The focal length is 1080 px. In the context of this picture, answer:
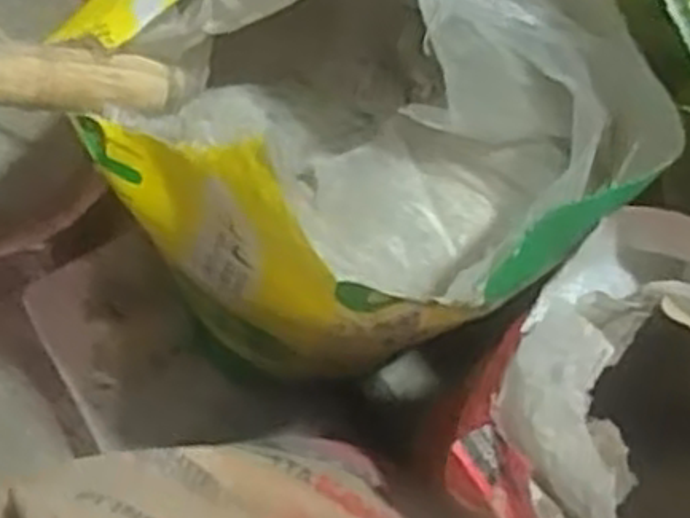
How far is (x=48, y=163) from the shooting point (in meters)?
0.945

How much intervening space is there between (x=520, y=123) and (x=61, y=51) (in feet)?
0.844

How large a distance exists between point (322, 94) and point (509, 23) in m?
0.227

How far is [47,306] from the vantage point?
99.9 cm

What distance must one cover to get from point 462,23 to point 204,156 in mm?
148

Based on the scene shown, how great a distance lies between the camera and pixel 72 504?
0.493 m

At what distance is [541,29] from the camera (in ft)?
1.705

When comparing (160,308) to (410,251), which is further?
(160,308)

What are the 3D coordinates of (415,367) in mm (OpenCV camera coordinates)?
(62, 96, 969)

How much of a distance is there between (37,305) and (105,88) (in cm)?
45.9

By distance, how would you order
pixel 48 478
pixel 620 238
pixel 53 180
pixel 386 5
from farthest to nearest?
pixel 53 180
pixel 386 5
pixel 620 238
pixel 48 478

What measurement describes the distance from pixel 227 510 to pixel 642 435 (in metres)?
0.280

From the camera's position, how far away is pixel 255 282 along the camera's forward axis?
24.34 inches

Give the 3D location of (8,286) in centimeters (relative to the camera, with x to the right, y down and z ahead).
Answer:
(-34.0, 2.7, 109.6)

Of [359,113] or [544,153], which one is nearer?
[544,153]

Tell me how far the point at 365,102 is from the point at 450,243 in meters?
0.146

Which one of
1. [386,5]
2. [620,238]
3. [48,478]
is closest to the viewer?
[48,478]

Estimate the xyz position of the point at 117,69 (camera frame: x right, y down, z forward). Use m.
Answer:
(-0.126, -0.105, 0.597)

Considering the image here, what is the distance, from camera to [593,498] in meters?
0.535

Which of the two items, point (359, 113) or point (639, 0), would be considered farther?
point (359, 113)

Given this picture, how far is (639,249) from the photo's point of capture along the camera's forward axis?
1.905ft

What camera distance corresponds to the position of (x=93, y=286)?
0.993m

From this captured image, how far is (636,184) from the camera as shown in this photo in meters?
0.531
